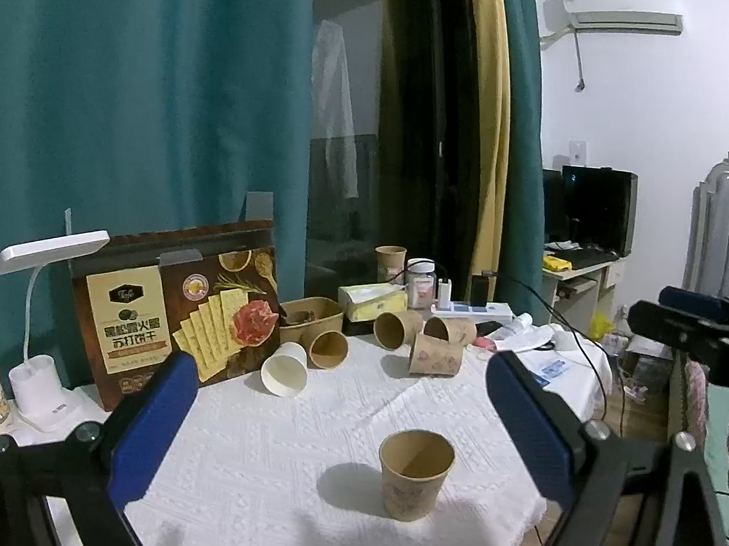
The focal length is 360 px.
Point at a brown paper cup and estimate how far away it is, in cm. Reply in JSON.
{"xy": [418, 458], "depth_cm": 32.8}
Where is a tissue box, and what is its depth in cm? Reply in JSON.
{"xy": [362, 302], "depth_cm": 70.5}
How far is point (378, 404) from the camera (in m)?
0.51
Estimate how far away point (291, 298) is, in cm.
76.2
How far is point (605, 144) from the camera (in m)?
1.65
